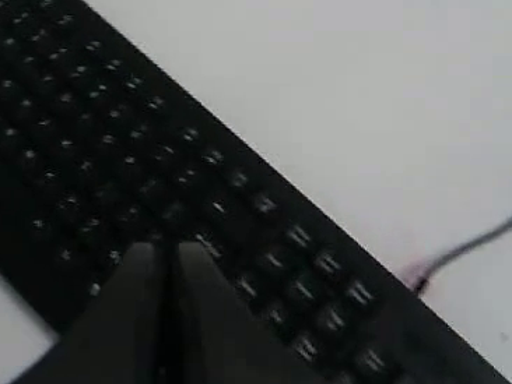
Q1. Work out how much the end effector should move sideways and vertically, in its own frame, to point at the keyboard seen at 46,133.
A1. 6.1 cm to the left and 6.2 cm down.

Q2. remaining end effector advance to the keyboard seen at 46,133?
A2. 26.9 cm.

